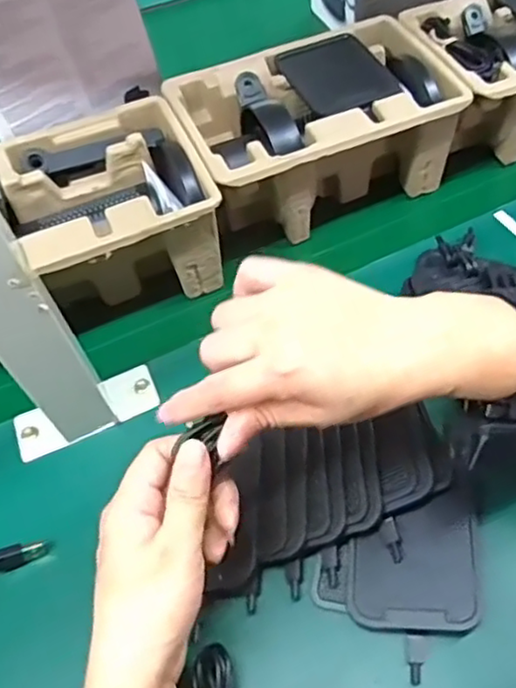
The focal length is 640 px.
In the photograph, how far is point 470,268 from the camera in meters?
0.487

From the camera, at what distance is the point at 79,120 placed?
526mm

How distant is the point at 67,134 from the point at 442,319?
1.173ft

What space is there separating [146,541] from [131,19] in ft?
1.381

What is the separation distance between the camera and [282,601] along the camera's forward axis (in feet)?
1.317

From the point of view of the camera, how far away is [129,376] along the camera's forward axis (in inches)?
19.69

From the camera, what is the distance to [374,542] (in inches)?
15.85

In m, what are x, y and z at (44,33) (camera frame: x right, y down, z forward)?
(-0.160, -0.235, 0.487)

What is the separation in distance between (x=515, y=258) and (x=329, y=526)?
0.271 metres

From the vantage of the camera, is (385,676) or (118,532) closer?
(118,532)

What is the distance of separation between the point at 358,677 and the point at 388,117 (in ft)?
1.290

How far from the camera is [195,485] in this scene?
1.083 ft

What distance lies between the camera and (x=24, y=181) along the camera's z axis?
19.59 inches

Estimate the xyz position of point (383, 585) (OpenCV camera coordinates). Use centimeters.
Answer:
(7.7, 14.4, 38.8)

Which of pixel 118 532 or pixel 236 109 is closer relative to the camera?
pixel 118 532

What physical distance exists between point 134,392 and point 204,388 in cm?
18.0

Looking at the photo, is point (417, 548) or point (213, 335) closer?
point (213, 335)

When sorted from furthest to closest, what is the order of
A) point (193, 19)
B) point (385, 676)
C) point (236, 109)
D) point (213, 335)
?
point (193, 19)
point (236, 109)
point (385, 676)
point (213, 335)

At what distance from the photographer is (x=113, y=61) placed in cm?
54.2

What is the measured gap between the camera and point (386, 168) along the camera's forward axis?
585 mm

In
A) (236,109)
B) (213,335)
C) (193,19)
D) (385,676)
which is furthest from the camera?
(193,19)

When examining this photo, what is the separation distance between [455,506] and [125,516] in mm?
207

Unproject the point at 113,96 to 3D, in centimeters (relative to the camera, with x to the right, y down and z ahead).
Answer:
(-12.5, -21.7, 56.2)
